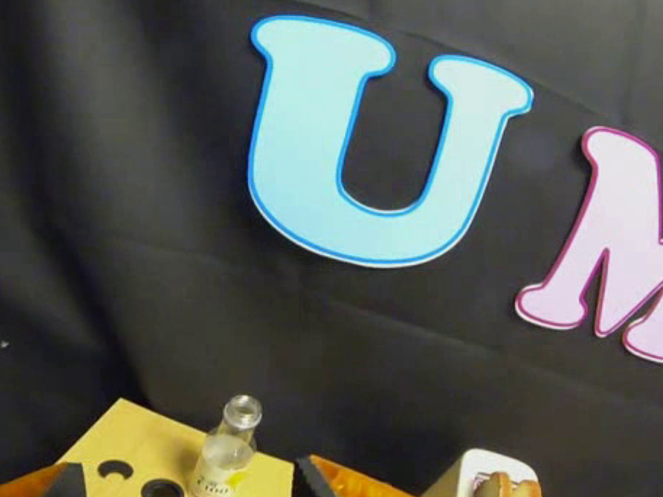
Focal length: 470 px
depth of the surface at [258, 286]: 57.1 cm
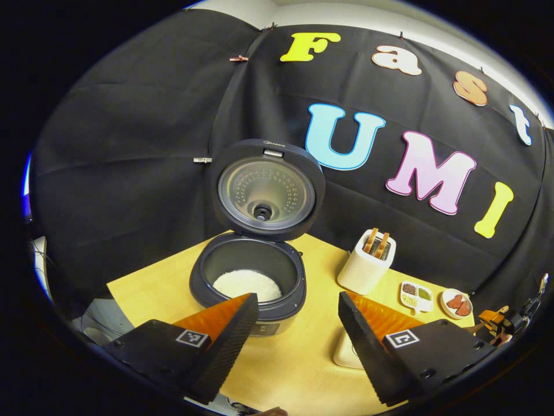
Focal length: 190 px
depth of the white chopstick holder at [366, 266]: 45.0 cm
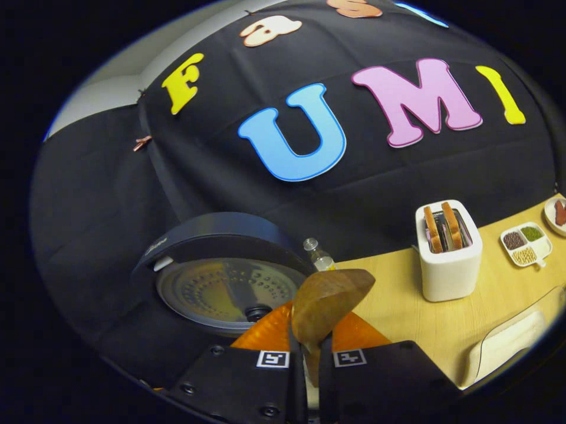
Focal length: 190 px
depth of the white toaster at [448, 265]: 21.4 cm
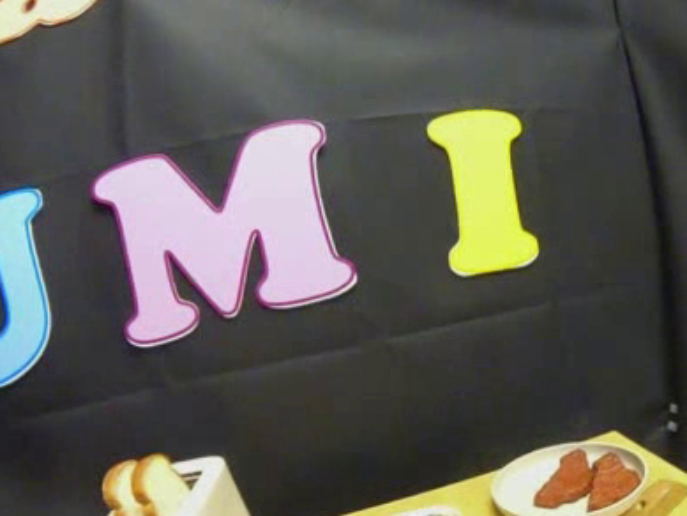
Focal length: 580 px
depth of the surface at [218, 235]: 83.0 cm
